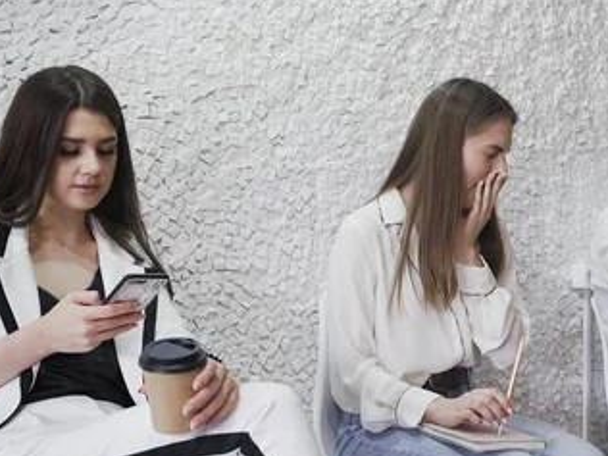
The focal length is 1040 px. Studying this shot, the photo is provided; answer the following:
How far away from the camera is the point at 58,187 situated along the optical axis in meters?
1.81

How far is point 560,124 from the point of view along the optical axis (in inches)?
107

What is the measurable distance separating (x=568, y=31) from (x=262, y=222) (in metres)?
1.02

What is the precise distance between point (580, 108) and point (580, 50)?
0.51 ft

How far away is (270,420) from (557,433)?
80 centimetres

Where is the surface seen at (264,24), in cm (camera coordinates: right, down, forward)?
(-9, -46, 238)

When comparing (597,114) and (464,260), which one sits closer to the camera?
(464,260)

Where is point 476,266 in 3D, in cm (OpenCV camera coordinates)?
(37, 8, 220)

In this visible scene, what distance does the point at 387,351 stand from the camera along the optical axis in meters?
2.05

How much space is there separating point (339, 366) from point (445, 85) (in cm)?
64

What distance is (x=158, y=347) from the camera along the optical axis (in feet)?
4.79

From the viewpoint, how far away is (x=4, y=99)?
2127 millimetres

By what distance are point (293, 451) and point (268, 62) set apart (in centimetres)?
114

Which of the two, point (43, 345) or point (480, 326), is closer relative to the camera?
point (43, 345)

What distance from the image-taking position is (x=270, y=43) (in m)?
2.38

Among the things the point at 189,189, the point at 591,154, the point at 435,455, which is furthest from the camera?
the point at 591,154

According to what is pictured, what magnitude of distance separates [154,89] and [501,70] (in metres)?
0.91

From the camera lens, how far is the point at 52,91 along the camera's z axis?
1782 mm

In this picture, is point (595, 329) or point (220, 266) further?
point (595, 329)

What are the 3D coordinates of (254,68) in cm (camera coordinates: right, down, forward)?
(-11, -36, 236)

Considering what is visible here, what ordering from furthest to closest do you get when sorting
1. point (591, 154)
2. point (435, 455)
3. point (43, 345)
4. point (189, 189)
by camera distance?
point (591, 154), point (189, 189), point (435, 455), point (43, 345)

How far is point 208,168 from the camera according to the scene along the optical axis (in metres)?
2.31

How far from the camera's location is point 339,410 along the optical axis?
2.19 m
